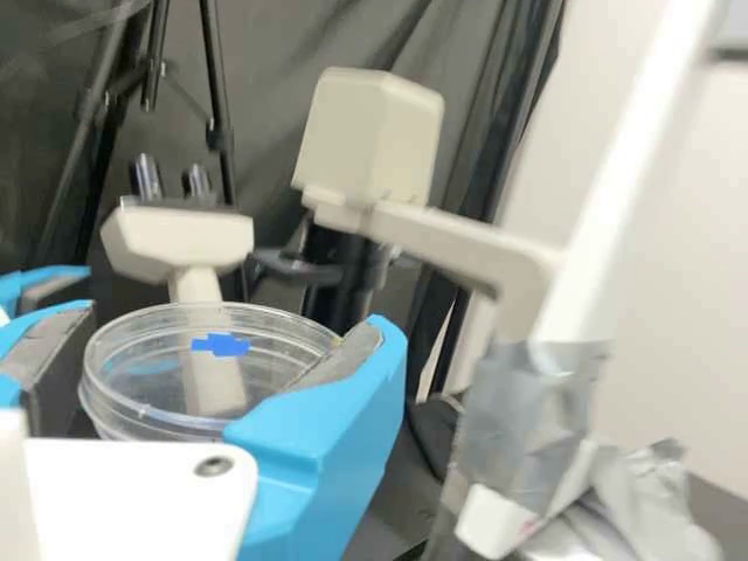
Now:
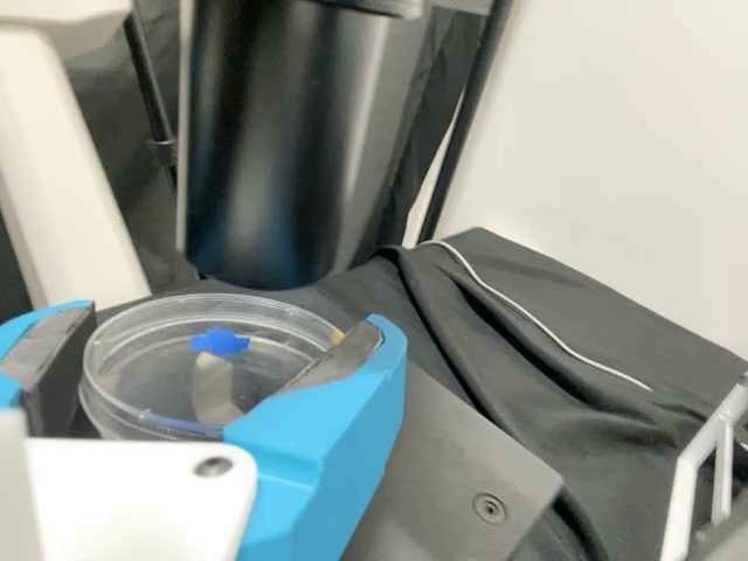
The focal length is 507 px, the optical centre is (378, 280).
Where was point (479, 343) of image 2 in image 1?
hidden
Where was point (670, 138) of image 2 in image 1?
[618, 319]
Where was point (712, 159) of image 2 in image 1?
[652, 336]
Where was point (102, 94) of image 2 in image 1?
hidden
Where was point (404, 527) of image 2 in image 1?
[381, 519]
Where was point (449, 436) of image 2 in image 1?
[411, 486]
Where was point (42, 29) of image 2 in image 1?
[211, 270]
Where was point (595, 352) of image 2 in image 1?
hidden
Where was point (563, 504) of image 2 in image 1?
out of view
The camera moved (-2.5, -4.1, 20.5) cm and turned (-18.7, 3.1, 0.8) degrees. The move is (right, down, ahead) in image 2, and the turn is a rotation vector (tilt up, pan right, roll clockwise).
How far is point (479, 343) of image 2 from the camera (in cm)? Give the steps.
Match in image 1: hidden, so can't triangulate
Depth ≈ 58.9 cm
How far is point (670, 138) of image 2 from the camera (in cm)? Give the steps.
Match in image 1: (618, 319)
Lens distortion: small
With the camera's turn undone = (618, 319) rotated by (18.7, -3.1, -0.8) degrees = (591, 149)
Shift in x = 591 - 670 = -79 px
Pixels from centre = 591 - 378 = 213 px
Depth = (focal length × move right - pixels from centre × move ahead) / shift = (507 × (-2.5) - 213 × 20.5) / (-79) = (-1267.5 - 4366.5) / (-79) = -5634 / (-79) = 71.3 cm
